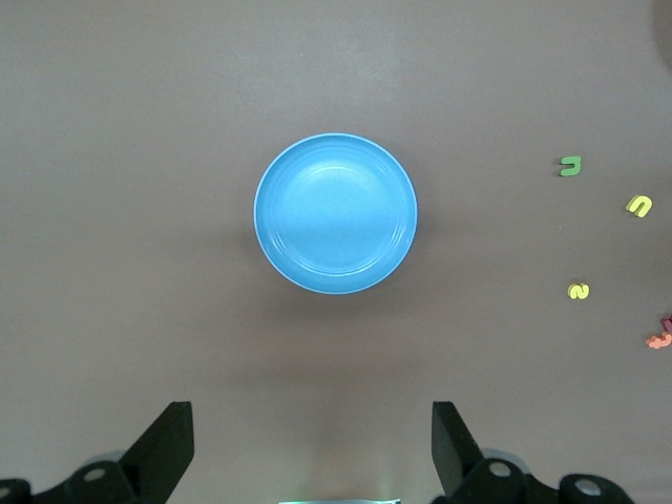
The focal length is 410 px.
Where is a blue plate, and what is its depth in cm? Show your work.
Location: (334, 202)
Edges: (254, 213), (416, 213)
Apparent size = 416 - 254 = 162 px
Actual size: about 19.6 cm
Depth = focal length * actual size / apparent size = 410 * 19.6 / 162 = 49.6 cm
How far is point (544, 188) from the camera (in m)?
0.510
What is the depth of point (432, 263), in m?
0.534
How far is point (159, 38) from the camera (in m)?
0.459
